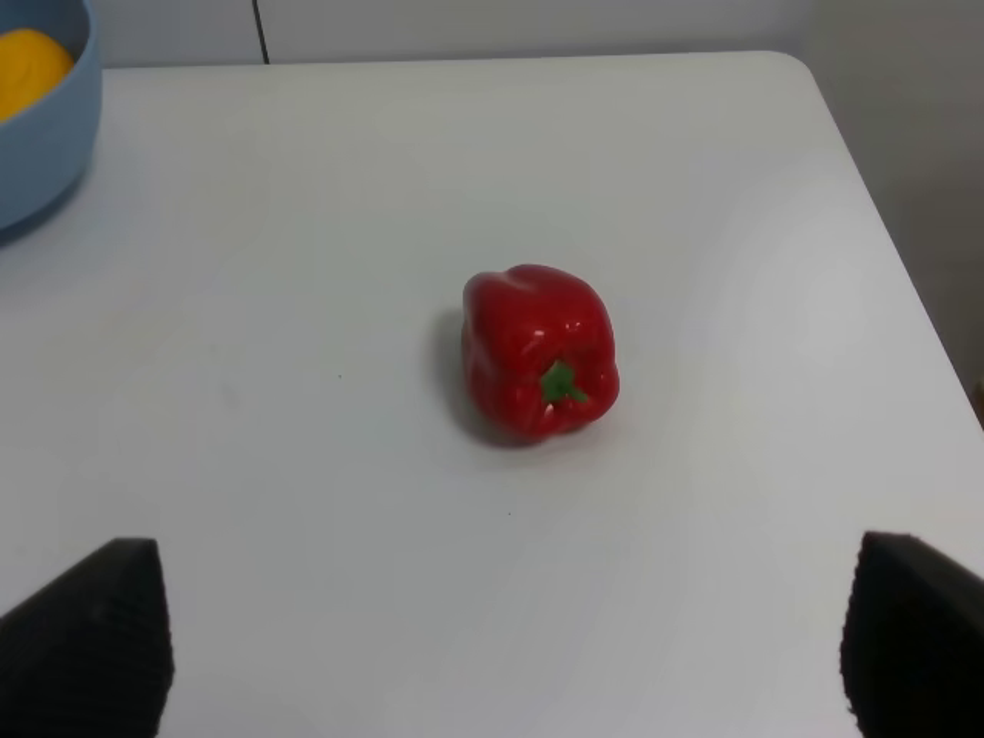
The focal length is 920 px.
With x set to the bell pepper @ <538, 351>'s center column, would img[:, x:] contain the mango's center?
no

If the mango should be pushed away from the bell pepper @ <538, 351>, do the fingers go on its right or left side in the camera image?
right

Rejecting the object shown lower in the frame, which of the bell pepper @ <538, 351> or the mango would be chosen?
the mango

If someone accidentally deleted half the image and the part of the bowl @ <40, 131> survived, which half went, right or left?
right

